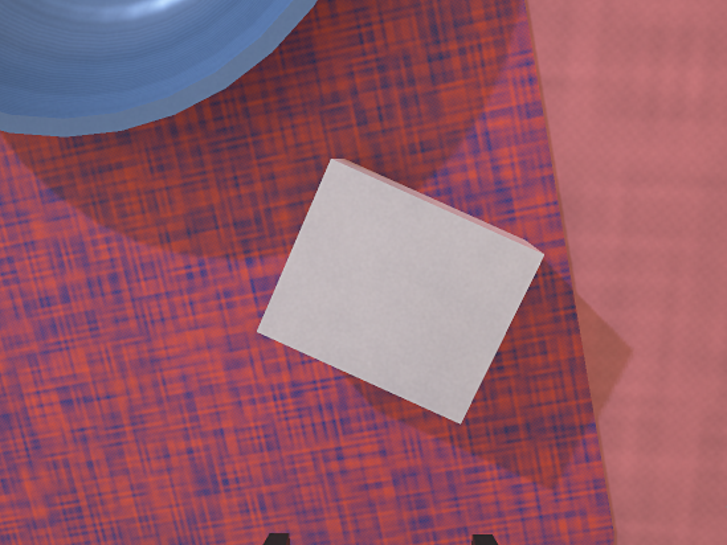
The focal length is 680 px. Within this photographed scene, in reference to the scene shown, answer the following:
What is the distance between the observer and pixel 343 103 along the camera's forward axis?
132 millimetres

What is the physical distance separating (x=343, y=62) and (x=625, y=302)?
7.2cm

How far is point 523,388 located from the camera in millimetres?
138

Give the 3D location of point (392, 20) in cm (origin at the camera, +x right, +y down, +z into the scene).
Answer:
(0.6, -4.8, 12.9)

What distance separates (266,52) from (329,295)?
0.135 feet

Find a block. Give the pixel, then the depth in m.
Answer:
[399,289], 0.116 m

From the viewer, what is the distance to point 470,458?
0.465ft

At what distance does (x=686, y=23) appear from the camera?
12.6cm

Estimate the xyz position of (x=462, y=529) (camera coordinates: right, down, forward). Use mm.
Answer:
(21, 54, 144)

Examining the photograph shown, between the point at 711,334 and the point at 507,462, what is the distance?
0.157 ft

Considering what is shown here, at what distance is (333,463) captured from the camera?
0.144 metres

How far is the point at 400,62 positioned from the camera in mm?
130

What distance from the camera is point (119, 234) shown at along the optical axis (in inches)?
5.50

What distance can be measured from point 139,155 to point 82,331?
3.9 cm

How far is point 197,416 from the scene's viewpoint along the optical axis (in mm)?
145
